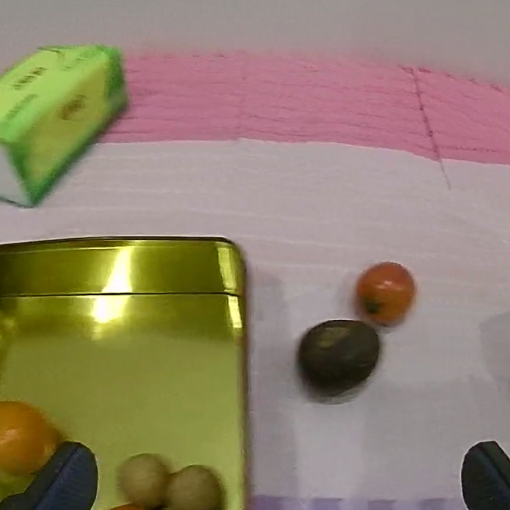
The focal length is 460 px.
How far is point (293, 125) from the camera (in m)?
0.340
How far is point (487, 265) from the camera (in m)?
0.272
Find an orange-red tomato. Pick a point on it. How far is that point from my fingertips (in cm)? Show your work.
Where the fingertips would meet: at (278, 433), depth ≈ 13.1 cm
Orange-red tomato: at (388, 285), depth ≈ 22.8 cm
Forward = object depth - fingertip depth = 22.8 - 13.1 = 9.7 cm
Right of the fingertips ≈ 5.5 cm
Down from the fingertips ≈ -4.9 cm
Distance = √(forward² + right² + down²) = √(9.7² + 5.5² + (-4.9)²) = 12.2 cm
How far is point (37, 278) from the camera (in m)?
0.229
